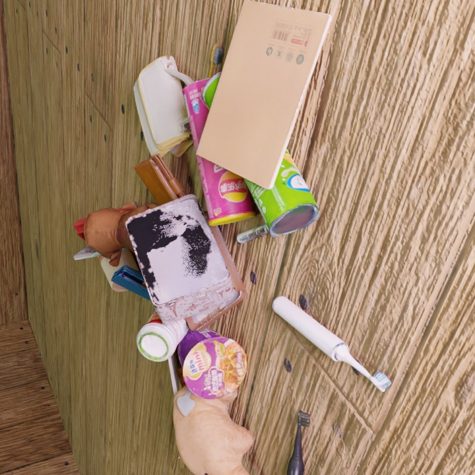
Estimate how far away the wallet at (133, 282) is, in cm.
128.1
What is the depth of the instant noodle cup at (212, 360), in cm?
105.0
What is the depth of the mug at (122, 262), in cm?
150.6
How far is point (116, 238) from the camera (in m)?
1.194
